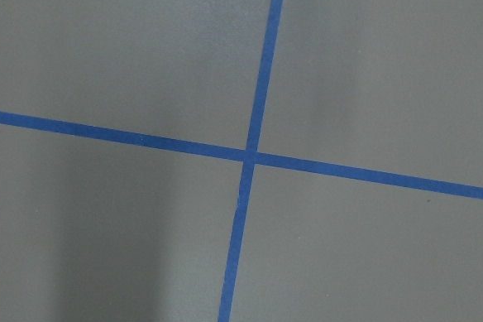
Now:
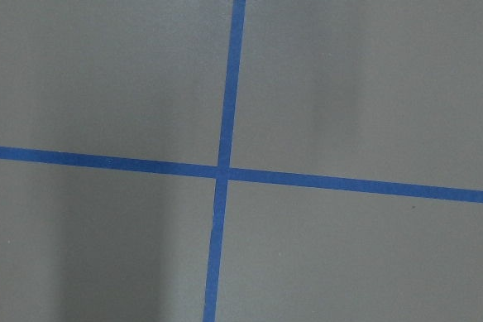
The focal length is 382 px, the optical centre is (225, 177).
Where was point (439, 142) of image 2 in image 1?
[455, 142]
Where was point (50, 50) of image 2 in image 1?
[92, 27]
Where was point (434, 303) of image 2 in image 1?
[441, 294]
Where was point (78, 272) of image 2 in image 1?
[103, 244]
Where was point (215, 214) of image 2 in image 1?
[240, 196]
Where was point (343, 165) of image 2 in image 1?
[364, 158]
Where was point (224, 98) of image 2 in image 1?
[256, 85]
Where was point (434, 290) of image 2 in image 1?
[442, 282]
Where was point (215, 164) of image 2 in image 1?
[243, 148]
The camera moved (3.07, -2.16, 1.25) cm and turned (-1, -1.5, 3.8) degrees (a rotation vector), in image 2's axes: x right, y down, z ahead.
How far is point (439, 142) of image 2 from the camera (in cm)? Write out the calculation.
Same point in image 1: (455, 142)
Lens distortion: small
Corrected for the turn = (455, 142) rotated by (1, 1.5, -3.8) degrees = (466, 119)
Shift in x = 466 - 439 = 27 px
Pixels from centre = 466 - 225 = 241 px
Depth = (focal length * move right - pixels from centre * move ahead) / shift = (382 * 3.07 - 241 * 1.25) / 27 = (1172.74 - 301.25) / 27 = 871.49 / 27 = 32.3 cm
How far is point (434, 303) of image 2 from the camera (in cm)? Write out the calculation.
Same point in image 1: (441, 294)
Lens distortion: small
Corrected for the turn = (441, 294) rotated by (1, 1.5, -3.8) degrees = (460, 273)
Shift in y = 273 - 303 = -30 px
Pixels from centre = 273 - 177 = 96 px
Depth = (focal length * move down - pixels from centre * move ahead) / shift = (382 * (-2.16) - 96 * 1.25) / (-30) = (-825.12 - 120) / (-30) = -945.12 / (-30) = 31.5 cm
